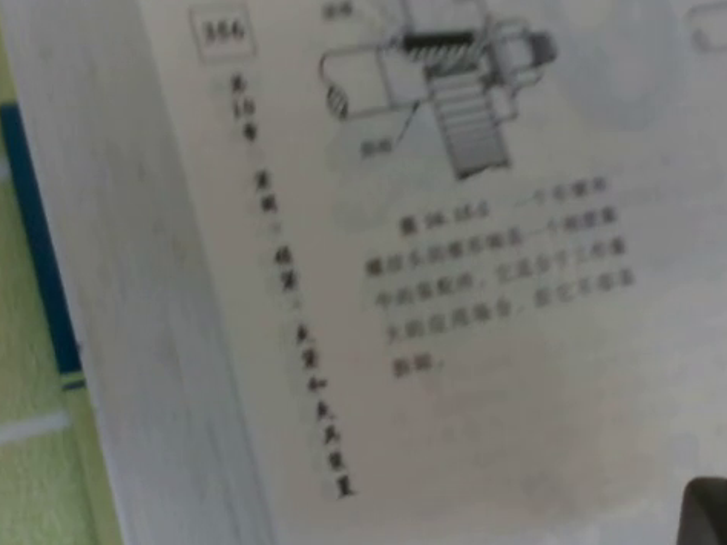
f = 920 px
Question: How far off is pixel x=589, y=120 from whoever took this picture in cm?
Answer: 13.7 centimeters

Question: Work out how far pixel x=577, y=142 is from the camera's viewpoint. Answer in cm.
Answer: 13.6 centimeters

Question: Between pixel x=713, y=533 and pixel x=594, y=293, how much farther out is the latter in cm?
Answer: 3.8 centimeters

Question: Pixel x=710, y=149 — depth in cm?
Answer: 14.0 centimeters

